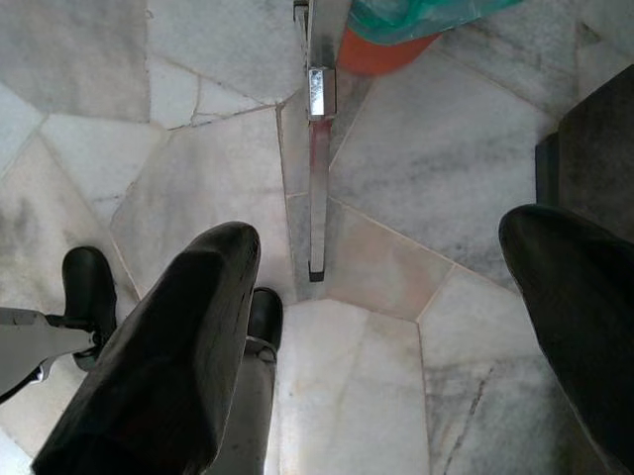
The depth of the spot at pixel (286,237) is 63.3 cm.
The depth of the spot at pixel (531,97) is 64.4 cm.
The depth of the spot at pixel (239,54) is 61.9 cm.
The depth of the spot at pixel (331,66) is 28.1 cm.
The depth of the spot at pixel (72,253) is 61.0 cm.
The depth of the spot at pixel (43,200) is 61.9 cm.
